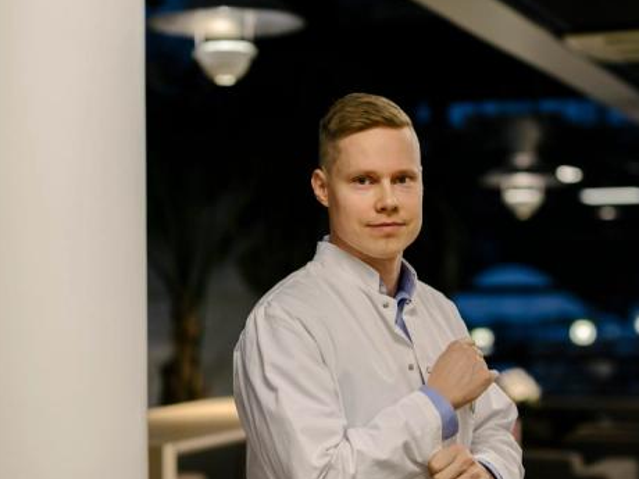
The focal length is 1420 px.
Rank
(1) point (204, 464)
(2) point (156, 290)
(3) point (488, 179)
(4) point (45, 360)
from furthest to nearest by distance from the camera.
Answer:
(3) point (488, 179) → (2) point (156, 290) → (1) point (204, 464) → (4) point (45, 360)

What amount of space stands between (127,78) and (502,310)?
17613 mm

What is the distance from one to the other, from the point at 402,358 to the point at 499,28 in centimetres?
414

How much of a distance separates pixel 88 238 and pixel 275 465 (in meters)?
0.43

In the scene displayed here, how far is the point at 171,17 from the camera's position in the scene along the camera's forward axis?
19.4 ft

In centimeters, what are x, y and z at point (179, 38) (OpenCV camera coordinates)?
(-84, -122, 875)

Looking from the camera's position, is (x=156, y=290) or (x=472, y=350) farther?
(x=156, y=290)

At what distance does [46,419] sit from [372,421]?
0.47m

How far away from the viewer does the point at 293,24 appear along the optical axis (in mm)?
6201

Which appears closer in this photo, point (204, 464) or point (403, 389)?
point (403, 389)

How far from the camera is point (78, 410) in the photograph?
2.07 metres

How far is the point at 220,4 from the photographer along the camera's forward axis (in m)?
5.95

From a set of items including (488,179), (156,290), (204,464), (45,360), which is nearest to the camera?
(45,360)

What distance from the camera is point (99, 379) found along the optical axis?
210 cm

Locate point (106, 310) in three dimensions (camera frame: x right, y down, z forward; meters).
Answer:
(-0.31, 0.10, 2.12)

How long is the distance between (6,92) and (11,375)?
0.40 metres

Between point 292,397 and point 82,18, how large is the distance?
64 cm

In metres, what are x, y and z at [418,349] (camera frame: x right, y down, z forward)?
(0.16, 0.18, 2.29)

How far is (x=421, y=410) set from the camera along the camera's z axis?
6.81 ft

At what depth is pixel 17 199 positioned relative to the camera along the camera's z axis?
6.68 ft

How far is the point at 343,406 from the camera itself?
7.12ft

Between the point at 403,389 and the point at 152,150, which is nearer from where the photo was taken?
the point at 403,389

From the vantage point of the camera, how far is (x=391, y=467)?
6.69ft
